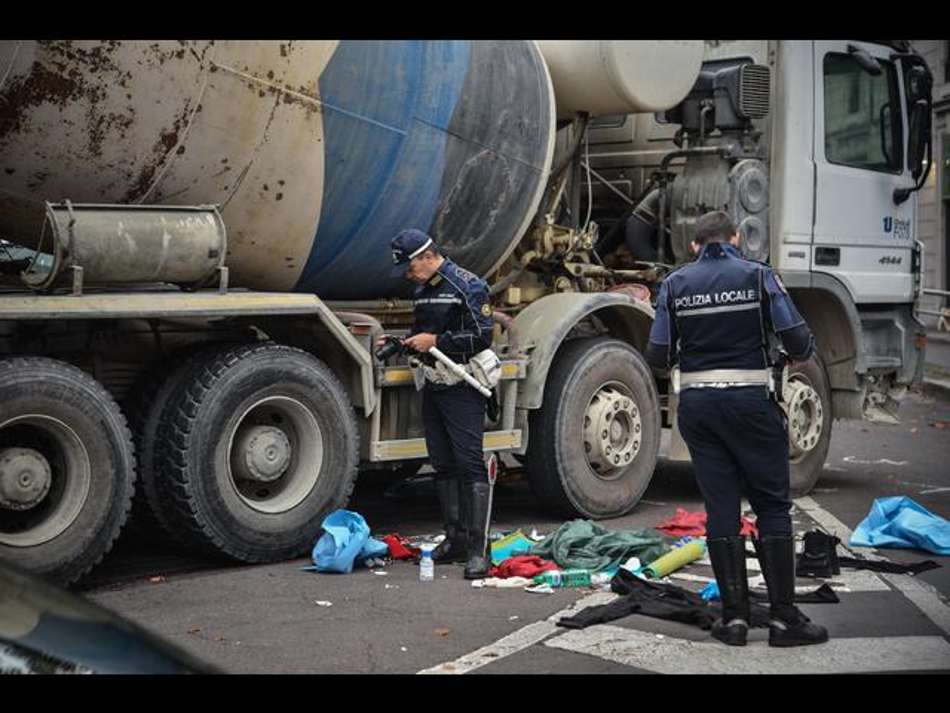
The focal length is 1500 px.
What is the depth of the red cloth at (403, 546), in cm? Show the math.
Endpoints: (386, 549), (420, 549)
Actual size ≈ 18.0 cm
Size in the image = 420 - 386 = 34 px
Depth = focal length · actual size / size in the image = 1500 · 18.0 / 34 = 794.1 cm
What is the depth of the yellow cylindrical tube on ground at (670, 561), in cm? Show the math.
Endpoints: (643, 573), (705, 542)
Actual size ≈ 35.7 cm
Size in the image = √((705 - 643)² + (573 - 542)²) = 69 px
Depth = focal length · actual size / size in the image = 1500 · 35.7 / 69 = 776.1 cm
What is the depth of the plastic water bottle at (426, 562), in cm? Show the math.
Endpoints: (426, 543), (426, 581)
Actual size ≈ 18.6 cm
Size in the image = 581 - 543 = 38 px
Depth = focal length · actual size / size in the image = 1500 · 18.6 / 38 = 734.2 cm
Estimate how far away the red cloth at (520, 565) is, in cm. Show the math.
Endpoints: (491, 566), (558, 566)
Actual size ≈ 34.2 cm
Size in the image = 558 - 491 = 67 px
Depth = focal length · actual size / size in the image = 1500 · 34.2 / 67 = 765.7 cm
